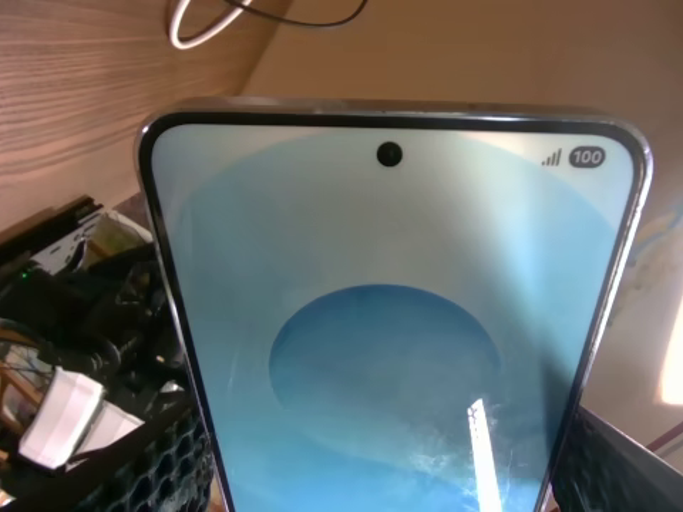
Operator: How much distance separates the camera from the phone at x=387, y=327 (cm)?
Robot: 8 cm.
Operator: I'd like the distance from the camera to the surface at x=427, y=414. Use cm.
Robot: 9 cm.
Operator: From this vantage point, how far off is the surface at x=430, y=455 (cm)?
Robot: 9 cm.
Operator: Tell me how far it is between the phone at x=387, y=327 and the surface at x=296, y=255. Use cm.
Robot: 2 cm.
